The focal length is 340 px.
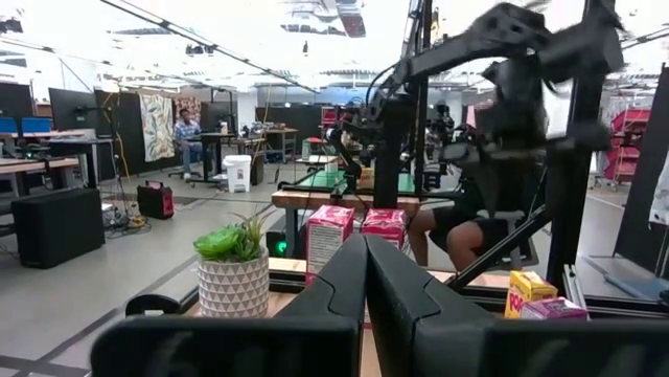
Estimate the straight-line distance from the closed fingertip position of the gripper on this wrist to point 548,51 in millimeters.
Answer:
425

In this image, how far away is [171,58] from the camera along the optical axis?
5199 millimetres

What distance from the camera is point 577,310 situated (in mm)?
473

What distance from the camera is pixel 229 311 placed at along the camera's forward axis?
62.0 cm

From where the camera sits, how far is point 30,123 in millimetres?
3515

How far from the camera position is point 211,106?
18.385 ft

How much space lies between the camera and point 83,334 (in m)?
2.051

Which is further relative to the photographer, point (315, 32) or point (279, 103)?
point (279, 103)

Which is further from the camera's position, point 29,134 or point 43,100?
point 43,100

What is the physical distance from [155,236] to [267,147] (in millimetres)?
2620

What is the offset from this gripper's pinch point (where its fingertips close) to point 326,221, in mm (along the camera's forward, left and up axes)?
(256, 21, -13)

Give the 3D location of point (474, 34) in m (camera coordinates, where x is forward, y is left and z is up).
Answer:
(0.484, -0.198, 0.226)

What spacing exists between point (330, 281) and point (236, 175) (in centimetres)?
614.3

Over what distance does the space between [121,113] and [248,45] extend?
83.12 inches

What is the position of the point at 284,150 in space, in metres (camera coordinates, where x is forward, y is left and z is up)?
(5.837, 0.893, 0.703)

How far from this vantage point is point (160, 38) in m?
5.025

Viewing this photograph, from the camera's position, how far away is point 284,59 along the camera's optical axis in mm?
5343

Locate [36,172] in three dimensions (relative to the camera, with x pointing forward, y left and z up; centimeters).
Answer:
(338.7, 304.2, 19.1)

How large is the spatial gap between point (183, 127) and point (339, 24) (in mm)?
2994

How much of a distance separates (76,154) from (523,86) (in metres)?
4.531

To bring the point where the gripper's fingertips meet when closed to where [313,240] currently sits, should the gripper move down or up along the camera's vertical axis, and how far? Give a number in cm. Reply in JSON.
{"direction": "down", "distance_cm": 3.4}

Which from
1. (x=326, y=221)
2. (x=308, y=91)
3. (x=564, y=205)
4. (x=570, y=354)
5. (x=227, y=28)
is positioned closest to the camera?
(x=570, y=354)

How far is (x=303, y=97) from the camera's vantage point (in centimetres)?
570.6

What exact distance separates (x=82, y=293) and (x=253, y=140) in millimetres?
3644

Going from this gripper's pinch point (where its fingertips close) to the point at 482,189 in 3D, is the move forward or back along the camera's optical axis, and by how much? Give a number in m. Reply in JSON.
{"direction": "forward", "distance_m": 0.362}

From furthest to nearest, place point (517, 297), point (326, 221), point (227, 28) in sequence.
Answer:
point (227, 28) → point (517, 297) → point (326, 221)

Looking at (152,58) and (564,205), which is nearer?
(564,205)
